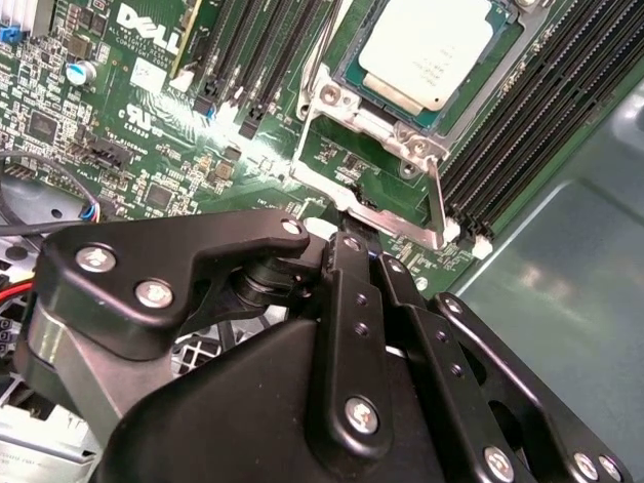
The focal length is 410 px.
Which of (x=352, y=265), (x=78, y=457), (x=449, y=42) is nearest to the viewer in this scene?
(x=352, y=265)

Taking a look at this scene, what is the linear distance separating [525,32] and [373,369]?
0.159 meters

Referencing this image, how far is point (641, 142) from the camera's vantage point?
16.5 centimetres

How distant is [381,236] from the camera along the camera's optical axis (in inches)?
8.47

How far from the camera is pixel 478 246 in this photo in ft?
0.655

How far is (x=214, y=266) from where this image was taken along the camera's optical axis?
0.093 metres

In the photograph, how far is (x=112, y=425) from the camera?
61mm

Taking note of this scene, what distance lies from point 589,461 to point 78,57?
0.218 meters

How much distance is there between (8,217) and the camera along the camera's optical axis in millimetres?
197

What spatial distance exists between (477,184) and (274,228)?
126 mm

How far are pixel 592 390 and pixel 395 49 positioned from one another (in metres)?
0.144

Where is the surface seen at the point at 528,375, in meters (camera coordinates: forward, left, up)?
(0.104, -0.053, -0.035)

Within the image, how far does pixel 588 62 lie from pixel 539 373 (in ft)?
0.429

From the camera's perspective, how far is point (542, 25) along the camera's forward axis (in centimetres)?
16.2

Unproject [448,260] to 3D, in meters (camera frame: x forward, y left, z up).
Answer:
(0.223, -0.070, -0.011)

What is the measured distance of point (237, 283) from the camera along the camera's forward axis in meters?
0.111

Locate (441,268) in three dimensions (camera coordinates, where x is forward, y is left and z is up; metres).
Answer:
(0.226, -0.066, -0.015)

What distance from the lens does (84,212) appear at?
0.619ft

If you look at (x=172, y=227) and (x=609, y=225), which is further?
(x=609, y=225)

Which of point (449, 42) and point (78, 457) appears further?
point (78, 457)

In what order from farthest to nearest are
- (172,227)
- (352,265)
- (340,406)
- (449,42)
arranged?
1. (449,42)
2. (352,265)
3. (172,227)
4. (340,406)

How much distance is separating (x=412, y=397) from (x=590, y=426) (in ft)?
0.301

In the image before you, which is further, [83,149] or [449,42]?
[83,149]
